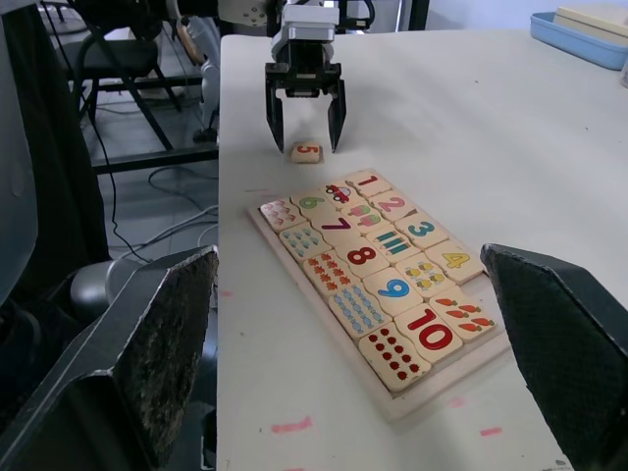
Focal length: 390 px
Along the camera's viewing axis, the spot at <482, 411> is 19.5 centimetres out.
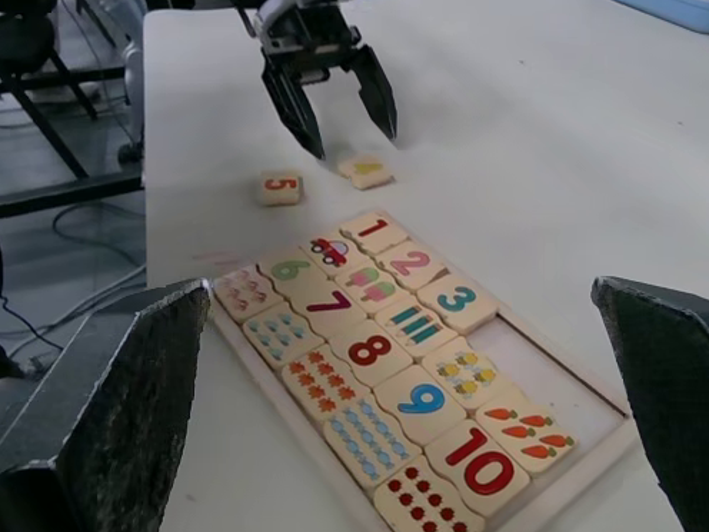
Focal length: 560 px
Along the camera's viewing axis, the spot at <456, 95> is 49.0 centimetres out.
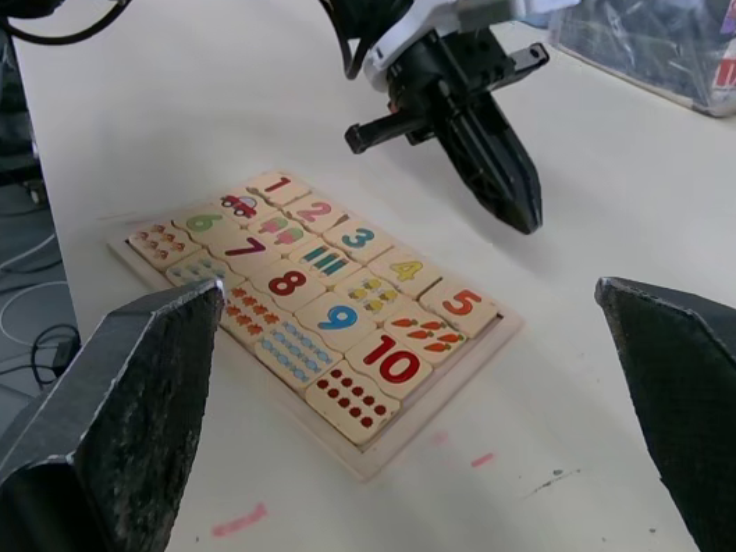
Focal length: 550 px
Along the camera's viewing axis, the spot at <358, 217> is 34.1 centimetres out.
